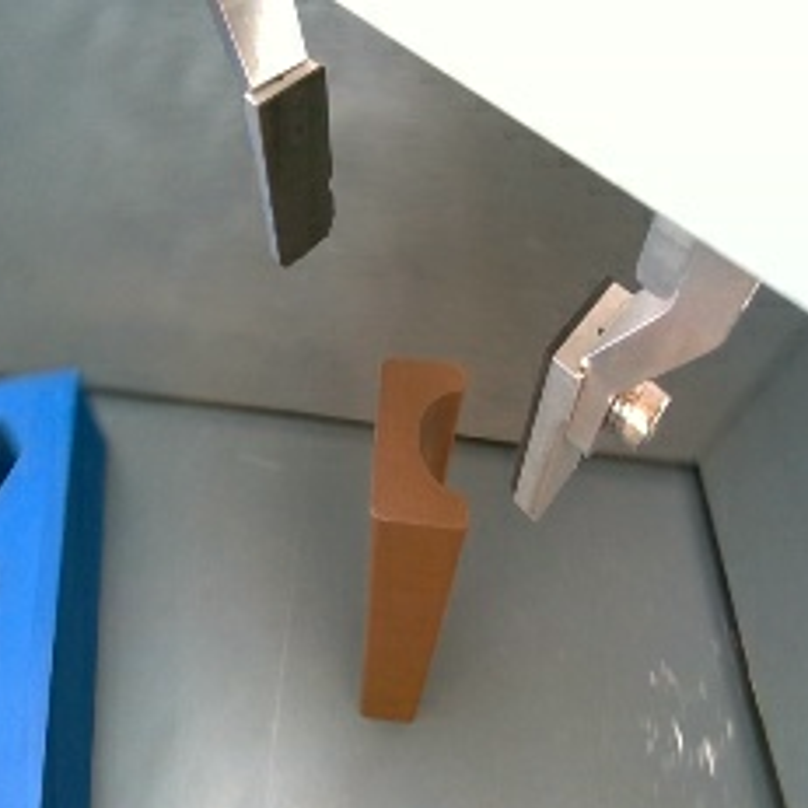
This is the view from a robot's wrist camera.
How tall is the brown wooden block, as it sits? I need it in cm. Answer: 15.0 cm
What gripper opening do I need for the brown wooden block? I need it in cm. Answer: 2.6 cm
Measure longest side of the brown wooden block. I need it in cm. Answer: 14.8 cm
